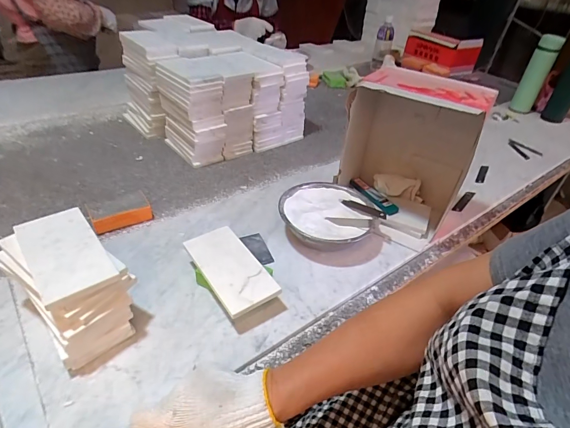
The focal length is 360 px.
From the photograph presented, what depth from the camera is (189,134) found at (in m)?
0.771

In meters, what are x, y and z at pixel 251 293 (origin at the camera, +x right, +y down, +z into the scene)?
(-0.044, 0.103, 0.468)

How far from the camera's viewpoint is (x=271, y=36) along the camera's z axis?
1541 millimetres

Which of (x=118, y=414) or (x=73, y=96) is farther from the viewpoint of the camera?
(x=73, y=96)

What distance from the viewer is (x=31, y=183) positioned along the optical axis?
71.3 cm

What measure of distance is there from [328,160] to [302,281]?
42.5 cm

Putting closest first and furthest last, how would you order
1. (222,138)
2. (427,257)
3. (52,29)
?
(427,257) < (222,138) < (52,29)

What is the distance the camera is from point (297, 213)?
0.608 metres

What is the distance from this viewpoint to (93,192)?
687mm

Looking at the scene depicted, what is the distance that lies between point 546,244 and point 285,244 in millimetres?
396

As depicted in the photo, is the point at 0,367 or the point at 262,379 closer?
the point at 262,379

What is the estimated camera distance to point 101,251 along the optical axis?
16.82 inches

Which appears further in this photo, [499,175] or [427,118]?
[499,175]

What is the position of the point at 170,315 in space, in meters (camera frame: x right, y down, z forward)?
(-0.152, 0.135, 0.478)

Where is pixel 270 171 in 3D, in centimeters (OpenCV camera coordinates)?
(-3.2, -9.6, 81.2)

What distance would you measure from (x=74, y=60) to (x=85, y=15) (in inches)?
6.60

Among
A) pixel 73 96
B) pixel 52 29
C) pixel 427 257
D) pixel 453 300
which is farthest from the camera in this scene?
pixel 52 29

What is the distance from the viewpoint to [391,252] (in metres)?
0.614

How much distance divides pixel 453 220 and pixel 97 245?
63.7cm

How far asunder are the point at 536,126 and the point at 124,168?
122.3 centimetres

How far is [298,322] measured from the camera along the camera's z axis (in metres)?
0.484

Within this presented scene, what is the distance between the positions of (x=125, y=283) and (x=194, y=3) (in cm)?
166.8

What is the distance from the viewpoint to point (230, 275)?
19.21 inches
